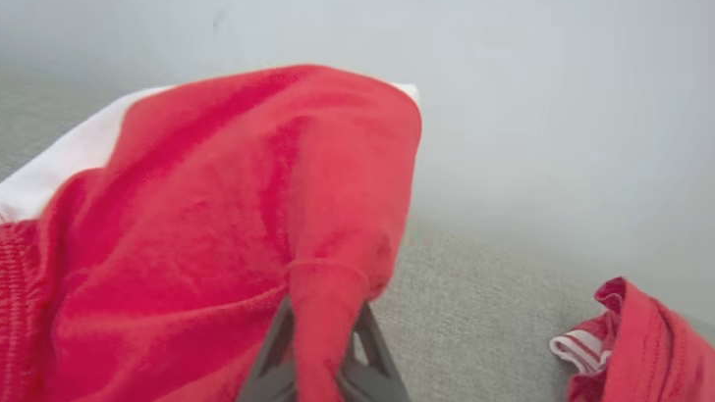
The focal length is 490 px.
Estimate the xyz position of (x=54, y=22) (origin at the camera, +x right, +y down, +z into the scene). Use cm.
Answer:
(-25.6, -15.0, 42.5)

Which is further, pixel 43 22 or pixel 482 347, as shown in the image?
pixel 43 22

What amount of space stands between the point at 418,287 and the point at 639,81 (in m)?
0.235

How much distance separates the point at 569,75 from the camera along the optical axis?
0.360 meters

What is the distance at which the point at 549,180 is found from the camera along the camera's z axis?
16.03 inches

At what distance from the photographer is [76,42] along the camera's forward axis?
43.2 cm

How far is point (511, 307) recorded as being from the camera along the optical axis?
0.242 meters

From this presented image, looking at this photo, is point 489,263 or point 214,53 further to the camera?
point 214,53

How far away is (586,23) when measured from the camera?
34.1 cm

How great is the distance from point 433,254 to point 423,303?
3.9 centimetres

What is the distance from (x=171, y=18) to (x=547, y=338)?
1.186 ft

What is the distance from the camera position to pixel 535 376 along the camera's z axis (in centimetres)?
21.1

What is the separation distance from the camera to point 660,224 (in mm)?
404

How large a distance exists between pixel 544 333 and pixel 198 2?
340 millimetres

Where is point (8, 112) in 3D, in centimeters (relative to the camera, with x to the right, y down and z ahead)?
(-18.2, -4.7, 25.3)

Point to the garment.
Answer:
(152, 293)

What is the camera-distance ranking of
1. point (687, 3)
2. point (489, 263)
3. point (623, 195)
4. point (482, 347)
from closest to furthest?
point (482, 347) < point (489, 263) < point (687, 3) < point (623, 195)

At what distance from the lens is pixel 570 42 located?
1.147 ft
